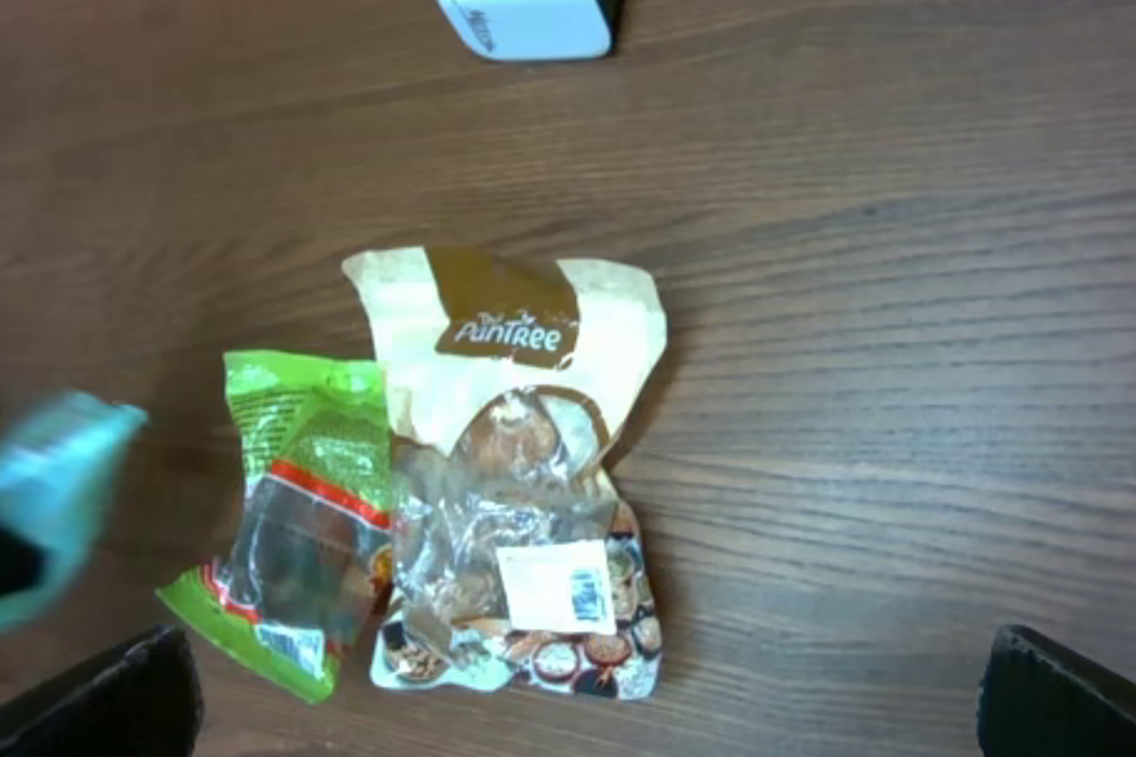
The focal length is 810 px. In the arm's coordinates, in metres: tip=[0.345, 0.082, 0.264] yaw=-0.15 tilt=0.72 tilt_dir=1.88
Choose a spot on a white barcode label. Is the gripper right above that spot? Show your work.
White barcode label: pixel (555, 575)
Spot straight below the gripper: (819, 573)
Gap right in the image ≈ -0.106 m
Gap up in the image ≈ -0.001 m
Image right, in the arm's axes = (cos(yaw), sin(yaw)) = (cos(-0.15), sin(-0.15)) = (0.989, -0.149)
Image up, in the arm's axes = (-sin(yaw), cos(yaw)) = (0.149, 0.989)
Move = gap right · image right + gap up · image up = -0.106 · (0.989, -0.149) + (-0.001) · (0.149, 0.989) = (-0.105, 0.015) m
Goal = tip + move = (0.345, 0.082) + (-0.105, 0.015) = (0.240, 0.097) m
Length of the move = √((-0.105)² + 0.015²) = 0.106 m
Lined up (within 0.02 m)? 0.106 ≥ 0.02, so no
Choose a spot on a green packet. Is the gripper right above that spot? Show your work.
Green packet: pixel (278, 600)
Spot straight below the gripper: (819, 573)
Gap right in the image ≈ -0.249 m
Gap up in the image ≈ -0.016 m
Image right, in the arm's axes = (cos(yaw), sin(yaw)) = (cos(-0.15), sin(-0.15)) = (0.989, -0.149)
Image up, in the arm's axes = (-sin(yaw), cos(yaw)) = (0.149, 0.989)
Move = gap right · image right + gap up · image up = -0.249 · (0.989, -0.149) + (-0.016) · (0.149, 0.989) = (-0.249, 0.021) m
Goal = tip + move = (0.345, 0.082) + (-0.249, 0.021) = (0.096, 0.103) m
Length of the move = √((-0.249)² + 0.021²) = 0.250 m
Lined up (within 0.02 m)? 0.250 ≥ 0.02, so no
